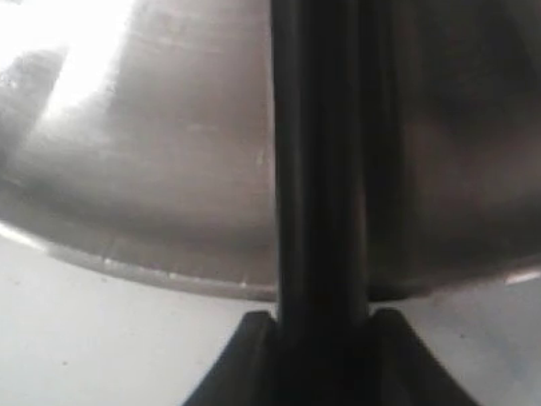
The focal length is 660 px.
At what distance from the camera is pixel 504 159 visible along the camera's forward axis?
0.118 m

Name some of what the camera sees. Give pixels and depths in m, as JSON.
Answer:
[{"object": "knife", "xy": [314, 110], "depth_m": 0.106}]

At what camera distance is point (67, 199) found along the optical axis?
14.3 cm

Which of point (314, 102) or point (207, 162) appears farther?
point (207, 162)

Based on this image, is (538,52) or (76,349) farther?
(76,349)

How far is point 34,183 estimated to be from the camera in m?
0.144

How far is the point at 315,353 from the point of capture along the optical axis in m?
0.103

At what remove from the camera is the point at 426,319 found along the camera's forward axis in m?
0.134

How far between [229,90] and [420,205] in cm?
4.3

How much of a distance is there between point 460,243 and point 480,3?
43mm

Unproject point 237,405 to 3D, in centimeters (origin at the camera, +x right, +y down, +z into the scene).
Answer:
(-0.4, 2.6, 8.6)

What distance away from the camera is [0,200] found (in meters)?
0.147

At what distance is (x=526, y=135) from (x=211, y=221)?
2.49 inches

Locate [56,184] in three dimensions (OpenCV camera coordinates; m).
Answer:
(-0.045, -0.004, 0.143)

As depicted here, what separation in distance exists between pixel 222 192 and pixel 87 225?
3.2 cm

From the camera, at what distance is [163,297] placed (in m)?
0.151

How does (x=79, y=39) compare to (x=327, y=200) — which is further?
(x=79, y=39)

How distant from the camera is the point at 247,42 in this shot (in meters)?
0.123
